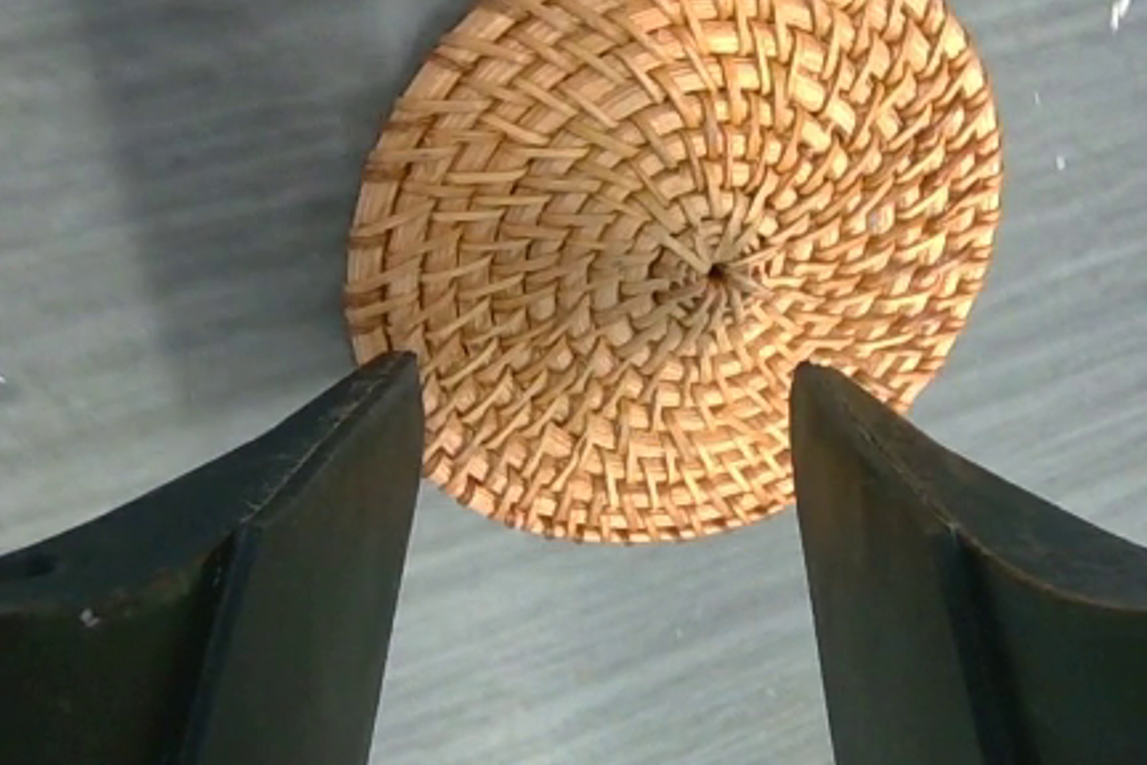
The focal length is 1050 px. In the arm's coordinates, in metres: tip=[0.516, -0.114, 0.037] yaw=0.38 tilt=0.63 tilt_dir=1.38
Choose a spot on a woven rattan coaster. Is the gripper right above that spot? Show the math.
Woven rattan coaster: pixel (688, 168)
Going straight down, the gripper lands at: (576, 341)
Error right in the image ≈ 0.017 m
Error up in the image ≈ 0.027 m
Image right, in the arm's axes = (cos(yaw), sin(yaw)) = (cos(0.38), sin(0.38)) = (0.929, 0.371)
Image up, in the arm's axes = (-sin(yaw), cos(yaw)) = (-0.371, 0.929)
Move = error right × image right + error up × image up = 0.017 × (0.929, 0.371) + 0.027 × (-0.371, 0.929) = (0.006, 0.031) m
New position = tip + move = (0.516, -0.114) + (0.006, 0.031) = (0.522, -0.083) m
Distance to move = √(0.006² + 0.031²) = 0.032 m
Lined up (within 0.02 m)? 0.032 ≥ 0.02, so no
